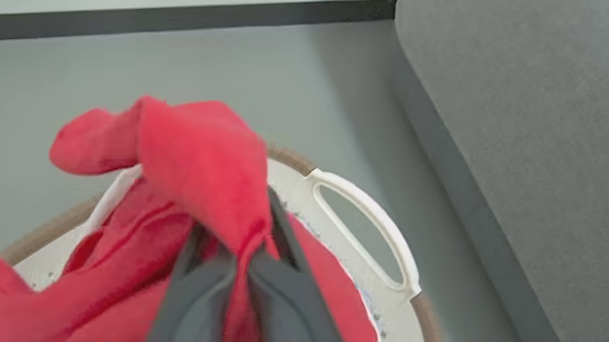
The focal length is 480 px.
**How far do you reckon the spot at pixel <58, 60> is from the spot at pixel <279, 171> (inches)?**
13.1 inches

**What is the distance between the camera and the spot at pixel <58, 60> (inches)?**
20.8 inches

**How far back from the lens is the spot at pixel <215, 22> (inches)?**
24.6 inches

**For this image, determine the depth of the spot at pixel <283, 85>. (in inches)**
24.6 inches

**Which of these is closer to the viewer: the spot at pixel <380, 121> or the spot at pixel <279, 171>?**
The spot at pixel <279, 171>

